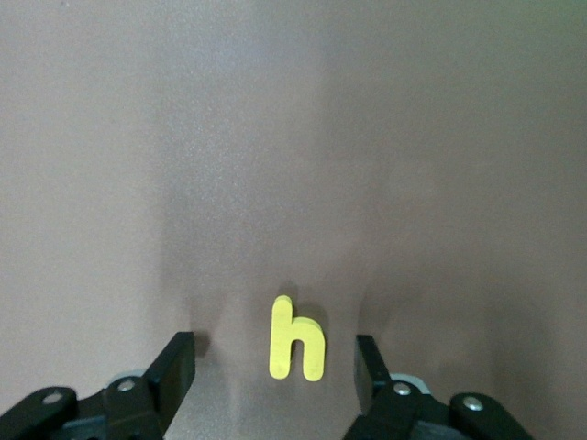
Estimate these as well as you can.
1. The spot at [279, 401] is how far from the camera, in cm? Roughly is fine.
16 cm
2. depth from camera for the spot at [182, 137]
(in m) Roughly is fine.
0.16 m
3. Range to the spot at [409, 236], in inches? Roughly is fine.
6 in
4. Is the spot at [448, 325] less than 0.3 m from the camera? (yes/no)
Yes
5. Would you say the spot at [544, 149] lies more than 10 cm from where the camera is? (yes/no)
Yes
